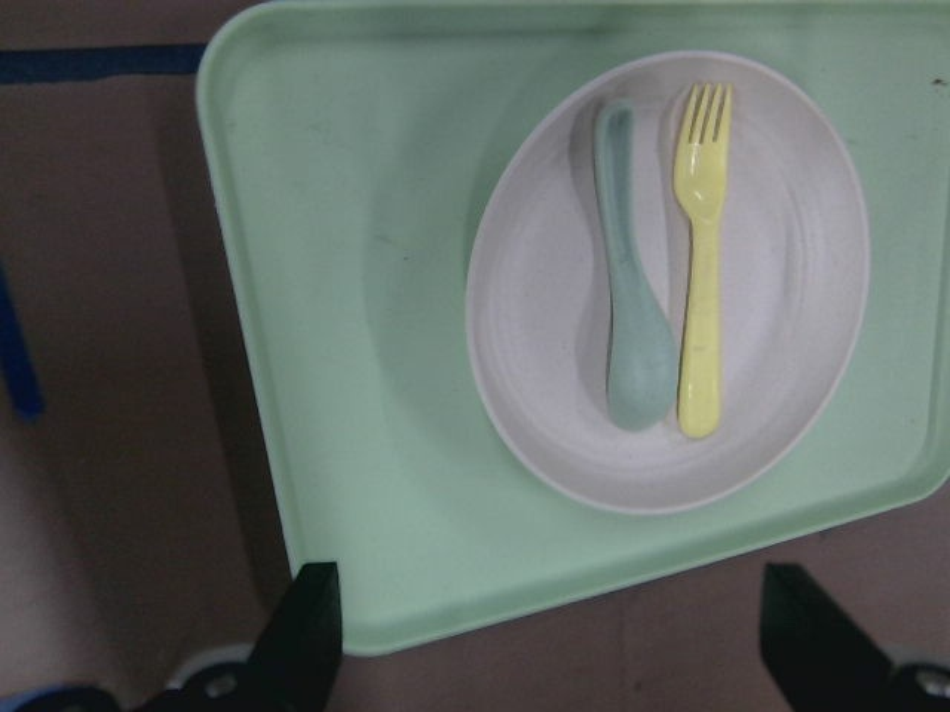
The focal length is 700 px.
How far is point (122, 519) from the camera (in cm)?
24.5
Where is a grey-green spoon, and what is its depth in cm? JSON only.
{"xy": [641, 371], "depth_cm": 30.1}
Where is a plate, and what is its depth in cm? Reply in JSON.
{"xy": [796, 252], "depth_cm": 31.8}
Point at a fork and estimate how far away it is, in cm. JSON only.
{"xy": [701, 162], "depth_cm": 27.9}
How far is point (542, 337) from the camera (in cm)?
28.1
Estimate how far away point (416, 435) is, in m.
0.275
